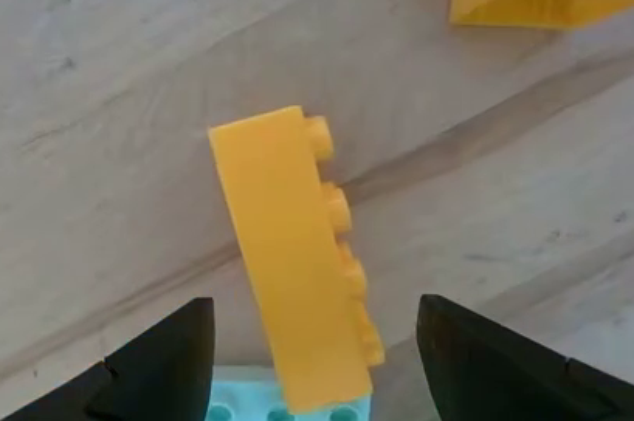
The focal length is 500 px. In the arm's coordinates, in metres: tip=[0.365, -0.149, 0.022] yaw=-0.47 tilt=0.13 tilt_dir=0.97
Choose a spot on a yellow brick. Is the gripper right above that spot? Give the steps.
Yellow brick: pixel (295, 257)
Going straight down, the gripper lands at: (312, 312)
Error right in the image ≈ -0.004 m
Error up in the image ≈ 0.012 m
Image right, in the arm's axes = (cos(yaw), sin(yaw)) = (cos(-0.47), sin(-0.47)) = (0.892, -0.453)
Image up, in the arm's axes = (-sin(yaw), cos(yaw)) = (0.453, 0.892)
Move = error right × image right + error up × image up = -0.004 × (0.892, -0.453) + 0.012 × (0.453, 0.892) = (0.002, 0.013) m
New position = tip + move = (0.365, -0.149) + (0.002, 0.013) = (0.367, -0.136) m
Distance to move = √(0.002² + 0.013²) = 0.013 m
Lined up (within 0.02 m)? 0.013 < 0.02, so yes
